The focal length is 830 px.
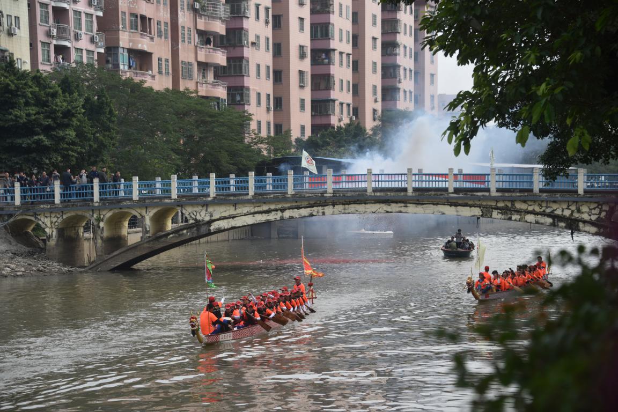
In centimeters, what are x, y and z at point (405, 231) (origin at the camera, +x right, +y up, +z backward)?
(840, -222, -7244)

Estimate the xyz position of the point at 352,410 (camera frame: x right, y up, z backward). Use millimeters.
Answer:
(977, -4618, -18781)

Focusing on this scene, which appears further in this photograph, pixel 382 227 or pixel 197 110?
pixel 382 227

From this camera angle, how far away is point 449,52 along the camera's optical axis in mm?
17594

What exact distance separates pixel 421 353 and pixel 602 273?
19.6m

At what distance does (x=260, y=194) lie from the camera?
4231cm

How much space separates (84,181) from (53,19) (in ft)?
80.6

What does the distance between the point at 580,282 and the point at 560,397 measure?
2.67 feet

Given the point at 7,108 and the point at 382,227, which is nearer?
the point at 7,108

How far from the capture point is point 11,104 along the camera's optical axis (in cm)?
4572

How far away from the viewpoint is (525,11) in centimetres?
1673

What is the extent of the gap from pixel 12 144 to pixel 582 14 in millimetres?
37284

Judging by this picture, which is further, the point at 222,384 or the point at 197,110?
the point at 197,110

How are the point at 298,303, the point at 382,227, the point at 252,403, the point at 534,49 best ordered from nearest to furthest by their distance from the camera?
the point at 534,49
the point at 252,403
the point at 298,303
the point at 382,227

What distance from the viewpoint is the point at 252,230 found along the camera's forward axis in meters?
69.2

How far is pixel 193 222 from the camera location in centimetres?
4303

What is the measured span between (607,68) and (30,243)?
3780cm

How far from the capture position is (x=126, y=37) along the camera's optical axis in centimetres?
6762

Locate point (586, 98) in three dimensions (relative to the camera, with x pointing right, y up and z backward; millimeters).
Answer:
(5287, 2049, -15812)

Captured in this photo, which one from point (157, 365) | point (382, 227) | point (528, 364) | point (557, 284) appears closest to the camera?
point (528, 364)

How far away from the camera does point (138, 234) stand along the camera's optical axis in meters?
58.1

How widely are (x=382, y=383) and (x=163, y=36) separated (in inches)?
2219

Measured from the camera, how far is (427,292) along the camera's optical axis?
36.7 meters
